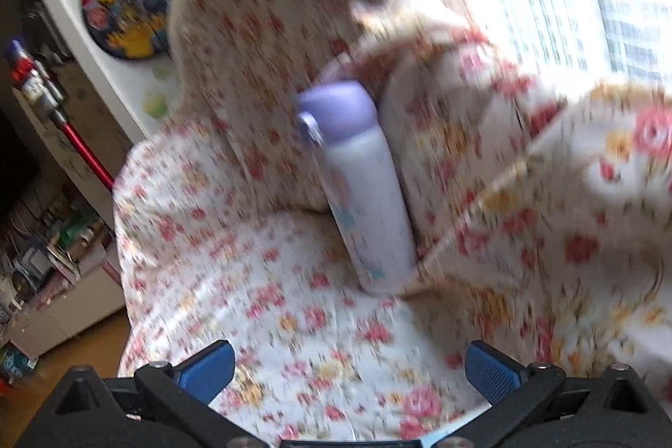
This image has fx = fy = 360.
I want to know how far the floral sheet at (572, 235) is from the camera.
12.5 centimeters
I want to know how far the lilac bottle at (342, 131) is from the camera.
24.8 centimeters
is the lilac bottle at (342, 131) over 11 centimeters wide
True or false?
False
